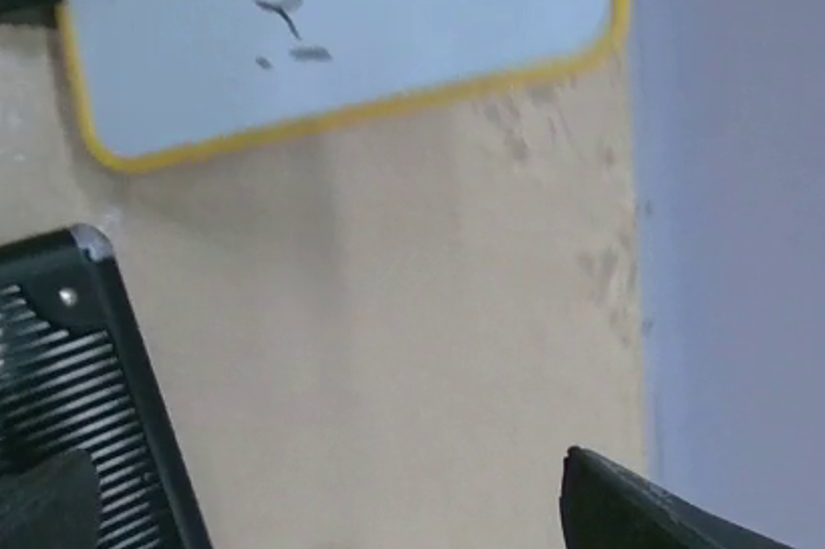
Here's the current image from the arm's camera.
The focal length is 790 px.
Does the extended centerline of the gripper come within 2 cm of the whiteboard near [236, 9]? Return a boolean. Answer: False
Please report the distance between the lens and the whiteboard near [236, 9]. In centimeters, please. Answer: 29.3 cm
